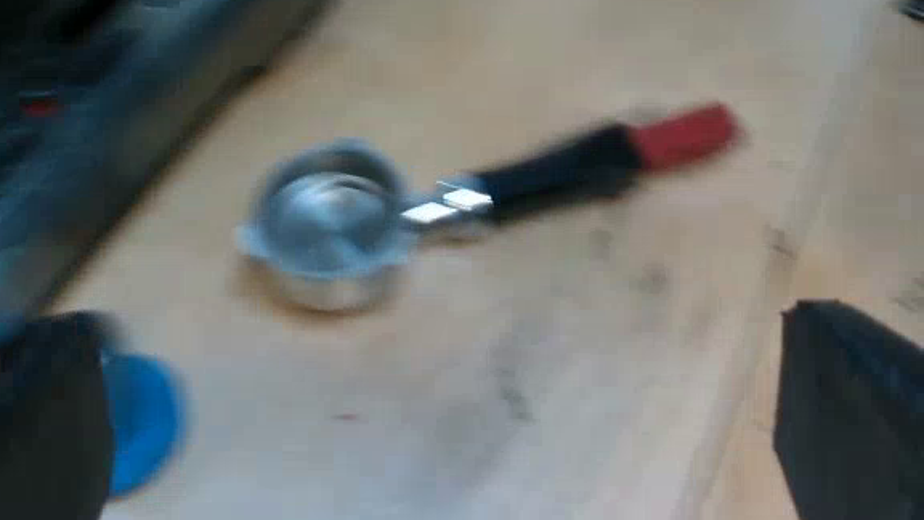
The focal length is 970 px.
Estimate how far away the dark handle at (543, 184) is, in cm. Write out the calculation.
Actual size ≈ 6.5 cm
Edges: (493, 203), (635, 152)
Size in the image = √((635 − 493)² + (203 − 152)²) = 151 px
Distance from the camera = focal length × actual size / size in the image = 970 × 6.5 / 151 = 41.8 cm
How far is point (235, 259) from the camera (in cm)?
39.5
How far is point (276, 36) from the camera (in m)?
0.447
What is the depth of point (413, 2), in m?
0.492
